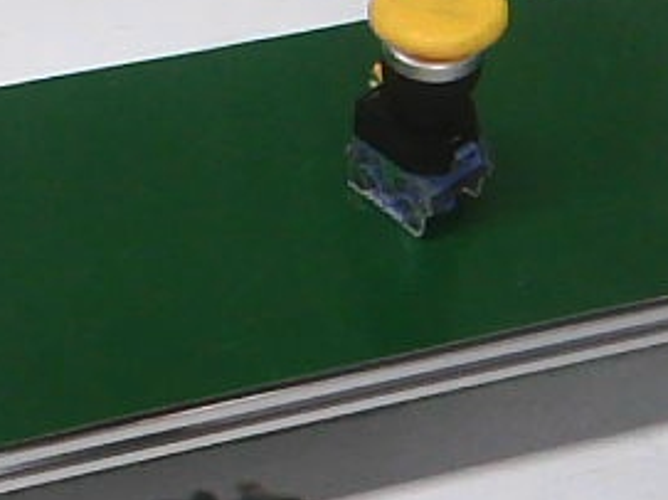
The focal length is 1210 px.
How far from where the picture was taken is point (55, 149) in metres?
0.400

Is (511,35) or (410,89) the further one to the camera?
(511,35)

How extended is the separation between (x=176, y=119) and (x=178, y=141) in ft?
0.036

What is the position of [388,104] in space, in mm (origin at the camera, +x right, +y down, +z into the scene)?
(15, -42, 353)

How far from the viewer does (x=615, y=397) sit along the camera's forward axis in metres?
0.428

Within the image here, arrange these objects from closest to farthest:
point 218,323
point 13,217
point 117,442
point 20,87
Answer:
1. point 117,442
2. point 218,323
3. point 13,217
4. point 20,87

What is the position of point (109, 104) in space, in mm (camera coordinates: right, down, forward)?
(-77, -50, 415)

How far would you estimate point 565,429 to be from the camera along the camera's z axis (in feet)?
1.372

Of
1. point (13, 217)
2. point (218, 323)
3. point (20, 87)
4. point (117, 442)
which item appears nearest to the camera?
point (117, 442)

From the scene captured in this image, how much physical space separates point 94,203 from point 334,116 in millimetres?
88

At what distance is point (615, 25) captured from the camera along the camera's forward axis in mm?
451

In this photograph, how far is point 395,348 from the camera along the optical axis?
1.147ft

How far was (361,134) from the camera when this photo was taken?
0.365m

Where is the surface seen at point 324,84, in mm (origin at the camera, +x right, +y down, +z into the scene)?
(-4, -57, 425)

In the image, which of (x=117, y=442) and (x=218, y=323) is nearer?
(x=117, y=442)

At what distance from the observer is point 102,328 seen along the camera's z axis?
0.350 metres

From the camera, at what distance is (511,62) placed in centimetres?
43.6

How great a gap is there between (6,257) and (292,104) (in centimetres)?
11.3

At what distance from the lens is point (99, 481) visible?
39.6 cm

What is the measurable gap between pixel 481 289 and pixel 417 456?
2.89 inches

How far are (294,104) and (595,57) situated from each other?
0.108m

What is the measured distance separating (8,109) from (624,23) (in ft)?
0.728

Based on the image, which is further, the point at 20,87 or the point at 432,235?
the point at 20,87
